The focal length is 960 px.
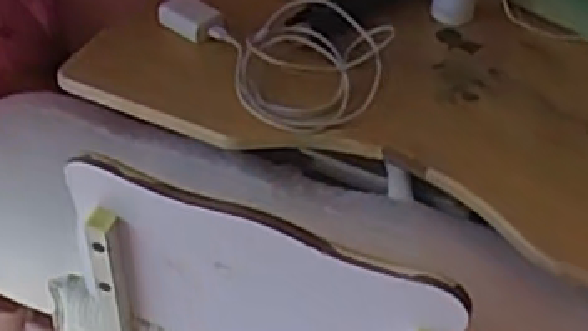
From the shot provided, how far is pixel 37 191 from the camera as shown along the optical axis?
3.292 feet

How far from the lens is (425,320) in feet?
2.340

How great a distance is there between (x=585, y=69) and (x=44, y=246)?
64.0 centimetres

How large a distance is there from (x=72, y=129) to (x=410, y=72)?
371 millimetres

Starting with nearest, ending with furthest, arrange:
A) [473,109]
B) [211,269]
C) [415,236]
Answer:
[211,269] → [415,236] → [473,109]

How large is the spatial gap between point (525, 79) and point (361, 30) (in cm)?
19.7

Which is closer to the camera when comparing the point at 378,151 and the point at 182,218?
the point at 182,218

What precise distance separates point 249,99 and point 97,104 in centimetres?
15.8

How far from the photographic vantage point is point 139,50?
104.5 centimetres

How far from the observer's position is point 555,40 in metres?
1.140

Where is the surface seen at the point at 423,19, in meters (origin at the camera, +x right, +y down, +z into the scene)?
(0.155, -0.175, 1.151)

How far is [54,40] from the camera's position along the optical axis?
1440mm

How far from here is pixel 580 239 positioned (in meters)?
0.902

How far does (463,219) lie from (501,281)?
12.8 centimetres

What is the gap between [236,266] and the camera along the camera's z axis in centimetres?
76.6

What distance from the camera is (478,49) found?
3.661 ft

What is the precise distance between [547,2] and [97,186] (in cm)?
64.0

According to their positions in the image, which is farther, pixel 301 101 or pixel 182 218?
pixel 301 101

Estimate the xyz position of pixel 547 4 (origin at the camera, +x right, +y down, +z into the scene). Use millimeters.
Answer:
(305, -194, 1149)

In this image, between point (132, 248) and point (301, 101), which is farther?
point (301, 101)

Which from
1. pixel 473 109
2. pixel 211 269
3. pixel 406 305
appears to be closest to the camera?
pixel 406 305

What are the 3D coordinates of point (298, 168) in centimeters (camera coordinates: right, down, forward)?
(0.5, 0.3, 105.5)

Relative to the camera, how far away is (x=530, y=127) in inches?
40.62
